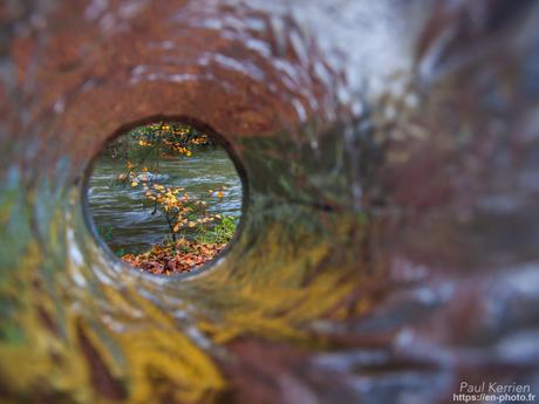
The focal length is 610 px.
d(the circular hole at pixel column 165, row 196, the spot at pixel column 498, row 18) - 207 millimeters
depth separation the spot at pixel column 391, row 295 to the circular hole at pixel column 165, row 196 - 176 millimeters
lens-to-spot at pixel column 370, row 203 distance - 124 millimeters
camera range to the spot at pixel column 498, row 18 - 114 millimeters
